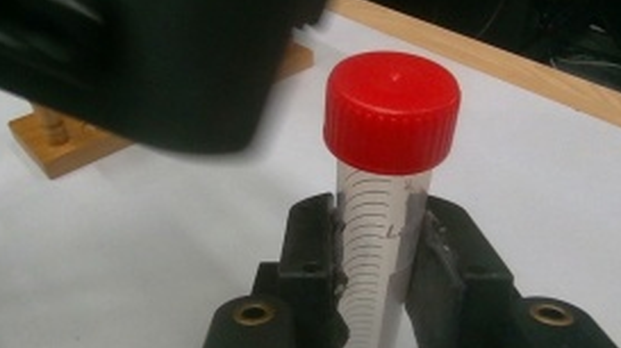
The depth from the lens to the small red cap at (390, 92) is 2.4 inches.
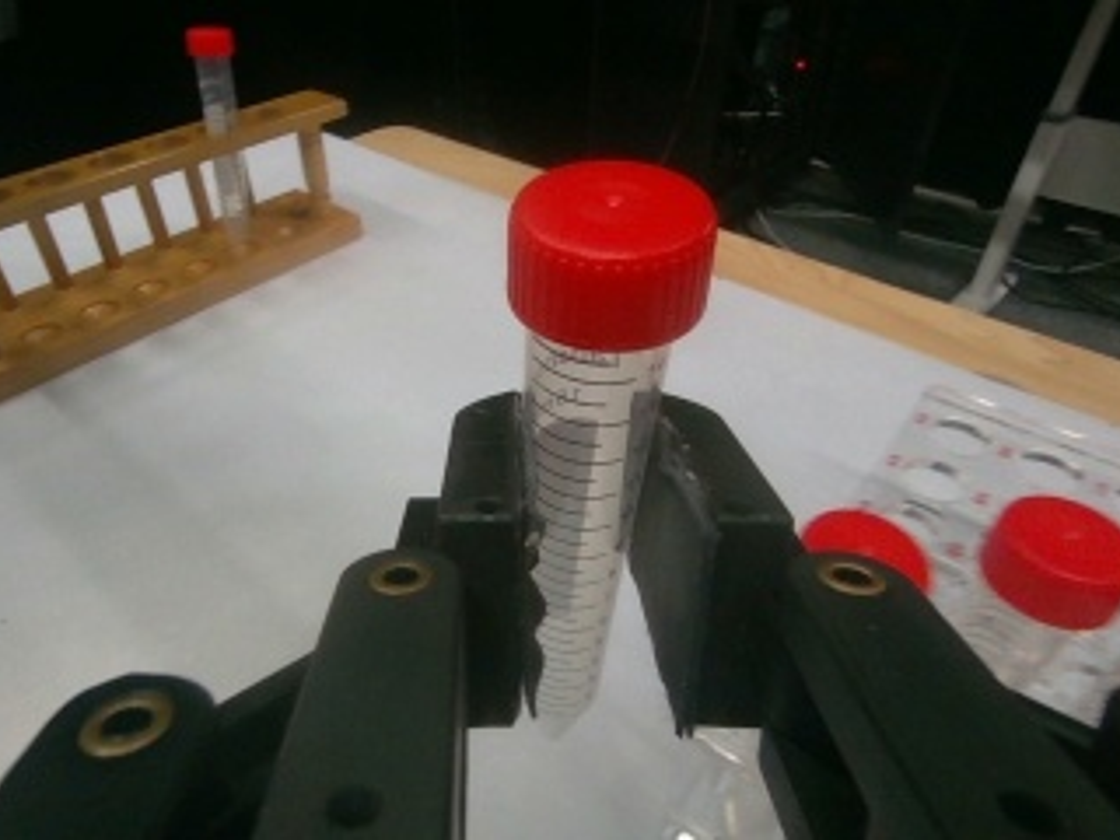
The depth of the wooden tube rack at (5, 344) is 14.5 inches.
